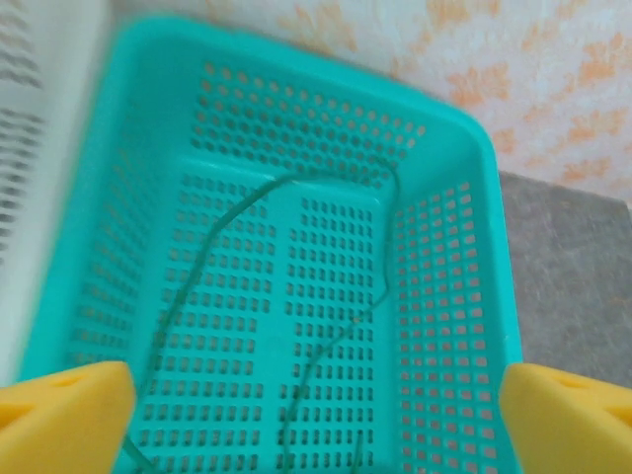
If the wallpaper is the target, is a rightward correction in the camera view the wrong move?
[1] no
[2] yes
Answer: [1] no
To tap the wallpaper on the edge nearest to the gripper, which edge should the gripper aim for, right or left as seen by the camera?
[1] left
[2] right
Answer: [1] left
